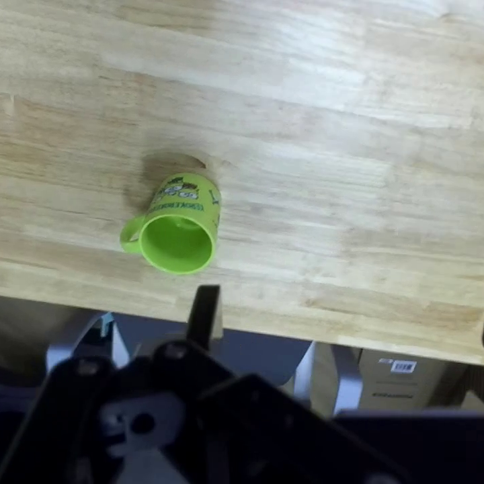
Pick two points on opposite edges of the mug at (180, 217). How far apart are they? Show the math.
True size ≈ 12.2 cm
Edge pixels: (155, 266), (202, 176)
Apparent size = √((202 - 155)² + (266 - 176)²) = 102 px
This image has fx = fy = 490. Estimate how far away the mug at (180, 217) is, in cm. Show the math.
Distance = focal length · true size / apparent size = 490 · 12.2 / 102 = 58.6 cm
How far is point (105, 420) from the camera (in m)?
0.106
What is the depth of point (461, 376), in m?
1.800
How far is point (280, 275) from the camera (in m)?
0.702
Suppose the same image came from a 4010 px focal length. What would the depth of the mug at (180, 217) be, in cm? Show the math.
Distance = focal length · true size / apparent size = 4010 · 12.2 / 102 = 479.6 cm
